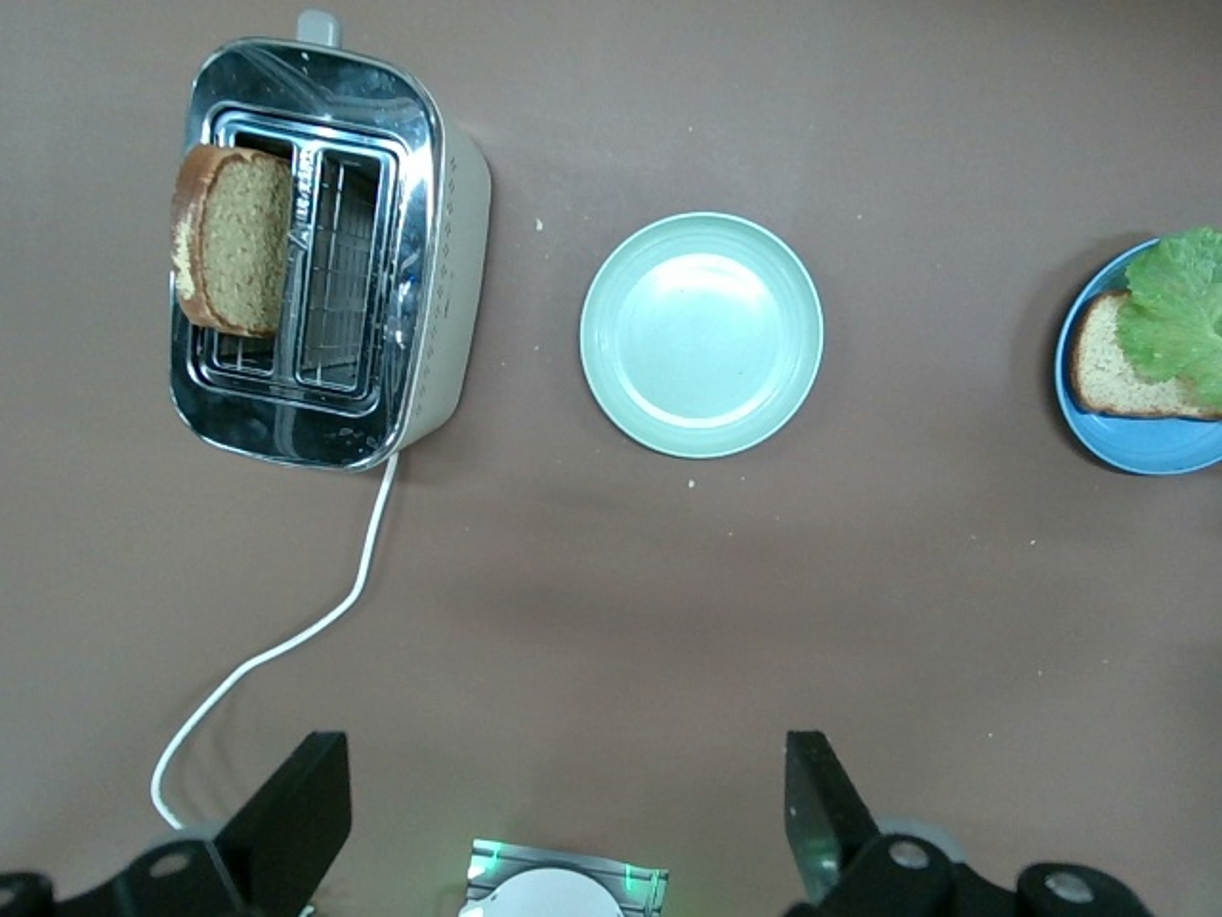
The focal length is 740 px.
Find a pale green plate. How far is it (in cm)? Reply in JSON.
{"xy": [701, 335], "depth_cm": 61.6}
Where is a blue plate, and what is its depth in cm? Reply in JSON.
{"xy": [1146, 436], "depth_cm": 62.8}
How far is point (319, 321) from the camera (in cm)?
46.1
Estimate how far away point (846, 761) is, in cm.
70.2
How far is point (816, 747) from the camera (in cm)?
14.0
